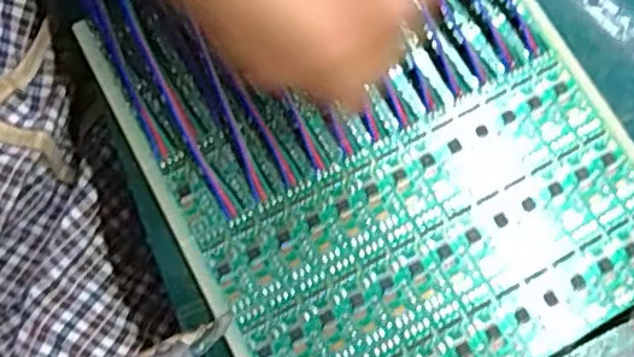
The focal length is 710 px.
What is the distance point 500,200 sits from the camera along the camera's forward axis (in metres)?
0.260

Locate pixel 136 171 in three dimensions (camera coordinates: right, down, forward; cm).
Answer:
(-6.7, -0.3, 27.5)

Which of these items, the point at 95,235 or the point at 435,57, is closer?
the point at 435,57

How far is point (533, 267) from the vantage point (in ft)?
0.830

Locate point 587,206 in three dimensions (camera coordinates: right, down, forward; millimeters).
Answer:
(101, 11, 258)

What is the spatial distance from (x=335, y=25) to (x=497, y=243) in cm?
11.9

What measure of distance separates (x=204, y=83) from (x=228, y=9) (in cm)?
10.9

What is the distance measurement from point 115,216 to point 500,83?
0.205 m

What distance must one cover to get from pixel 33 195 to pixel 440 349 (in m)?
0.226

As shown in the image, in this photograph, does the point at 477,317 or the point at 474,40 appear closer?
the point at 477,317

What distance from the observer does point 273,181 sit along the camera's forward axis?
268 millimetres

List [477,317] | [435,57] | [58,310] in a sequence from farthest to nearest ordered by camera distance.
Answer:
1. [58,310]
2. [435,57]
3. [477,317]

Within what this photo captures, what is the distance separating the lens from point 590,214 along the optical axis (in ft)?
0.844

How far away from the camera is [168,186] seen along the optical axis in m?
0.270

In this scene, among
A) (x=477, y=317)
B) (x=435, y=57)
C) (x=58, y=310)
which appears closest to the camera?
(x=477, y=317)

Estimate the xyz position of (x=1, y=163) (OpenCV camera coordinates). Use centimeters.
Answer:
(-14.1, -0.7, 33.6)

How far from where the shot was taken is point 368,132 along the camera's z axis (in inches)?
10.63

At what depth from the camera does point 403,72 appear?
0.905ft

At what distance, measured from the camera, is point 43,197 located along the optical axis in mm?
378

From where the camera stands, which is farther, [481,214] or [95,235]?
[95,235]

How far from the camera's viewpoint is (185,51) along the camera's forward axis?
0.910 ft

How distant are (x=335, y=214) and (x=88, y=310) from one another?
0.164 m

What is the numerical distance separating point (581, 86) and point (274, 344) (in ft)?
0.498
